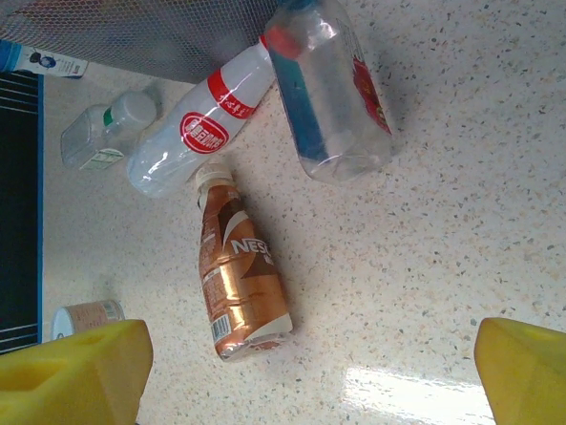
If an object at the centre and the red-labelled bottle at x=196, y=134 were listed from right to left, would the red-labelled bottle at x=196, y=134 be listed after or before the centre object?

after

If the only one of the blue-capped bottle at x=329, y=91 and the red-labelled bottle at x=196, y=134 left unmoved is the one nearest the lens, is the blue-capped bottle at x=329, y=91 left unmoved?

yes

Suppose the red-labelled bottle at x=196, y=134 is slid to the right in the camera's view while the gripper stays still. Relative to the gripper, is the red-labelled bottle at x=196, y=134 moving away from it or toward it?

toward it

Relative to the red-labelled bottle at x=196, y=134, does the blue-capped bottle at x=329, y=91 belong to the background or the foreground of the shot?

the foreground

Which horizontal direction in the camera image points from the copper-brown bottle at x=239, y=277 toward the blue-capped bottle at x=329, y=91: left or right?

right

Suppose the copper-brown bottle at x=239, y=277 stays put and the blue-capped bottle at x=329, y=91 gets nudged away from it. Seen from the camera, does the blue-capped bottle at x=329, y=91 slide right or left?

right

